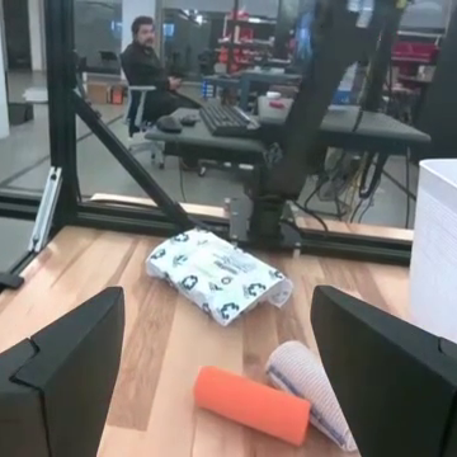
<question>how far ahead along the gripper direction is the bandage roll at x=272, y=411
Reply in plain English.</question>
<answer>19.2cm forward.</answer>
<question>Relative to the gripper, is the bandage roll at x=272, y=411 on the left? Write 1 for yes and 0 for no.</question>
<answer>0</answer>
